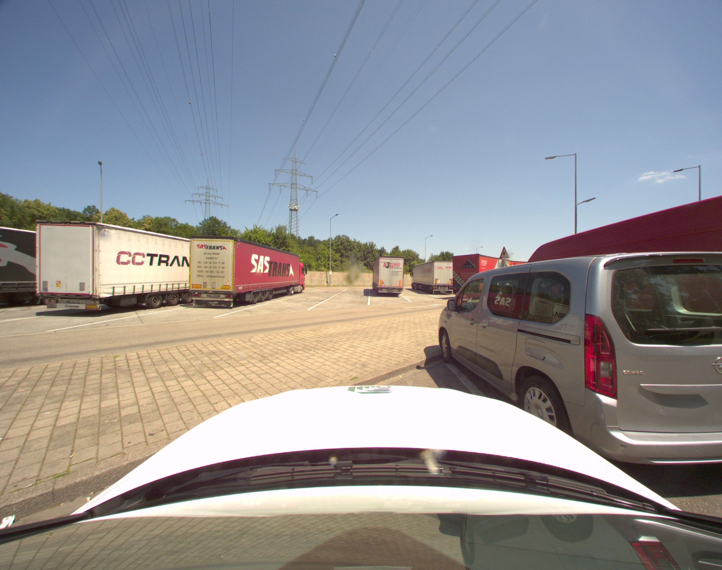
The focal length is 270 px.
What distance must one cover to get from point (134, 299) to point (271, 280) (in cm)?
857

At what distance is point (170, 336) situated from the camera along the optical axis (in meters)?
7.61

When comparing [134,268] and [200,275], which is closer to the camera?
[134,268]

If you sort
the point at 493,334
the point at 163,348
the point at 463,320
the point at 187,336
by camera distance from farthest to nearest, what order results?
the point at 187,336 > the point at 163,348 > the point at 463,320 > the point at 493,334

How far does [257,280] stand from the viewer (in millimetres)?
18212

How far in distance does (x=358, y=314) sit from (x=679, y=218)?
1044 cm

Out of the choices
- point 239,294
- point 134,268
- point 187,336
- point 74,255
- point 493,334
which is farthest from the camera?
point 239,294

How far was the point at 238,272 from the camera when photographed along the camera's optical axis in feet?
50.9

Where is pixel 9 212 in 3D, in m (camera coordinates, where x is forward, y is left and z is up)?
(71.73, 94.54, 18.66)

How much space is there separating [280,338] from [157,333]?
4655 mm

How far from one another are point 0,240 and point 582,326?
2213cm

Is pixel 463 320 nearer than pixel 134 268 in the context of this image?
Yes

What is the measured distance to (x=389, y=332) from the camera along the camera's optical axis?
7.72m

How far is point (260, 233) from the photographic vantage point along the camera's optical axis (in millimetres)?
45321

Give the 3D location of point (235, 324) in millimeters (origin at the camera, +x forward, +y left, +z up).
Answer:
(10040, 4864, -1515)

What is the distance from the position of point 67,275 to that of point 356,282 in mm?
43476

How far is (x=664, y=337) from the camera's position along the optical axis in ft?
6.37

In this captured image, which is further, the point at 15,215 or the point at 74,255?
the point at 15,215

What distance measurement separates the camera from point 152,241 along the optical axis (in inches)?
562

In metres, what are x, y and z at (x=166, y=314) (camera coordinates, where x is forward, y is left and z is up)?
(12.80, 9.47, -1.48)

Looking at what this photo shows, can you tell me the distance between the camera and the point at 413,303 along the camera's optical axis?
66.9ft

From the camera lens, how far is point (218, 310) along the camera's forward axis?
575 inches

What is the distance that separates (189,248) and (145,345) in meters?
12.7
